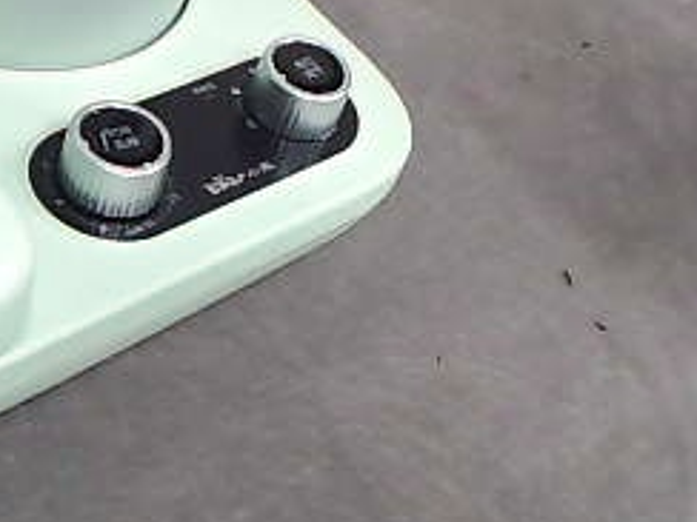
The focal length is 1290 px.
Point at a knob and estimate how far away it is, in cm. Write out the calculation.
Location: (118, 146)
Edges: (115, 104), (115, 218)
Span in the image = 218 - 104 = 114 px
True span ~ 3.7 cm
Depth = focal length * true span / span in the image = 1290 * 3.7 / 114 = 41.9 cm
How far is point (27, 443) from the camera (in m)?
0.418
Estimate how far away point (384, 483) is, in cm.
45.2
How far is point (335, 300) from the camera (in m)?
0.495
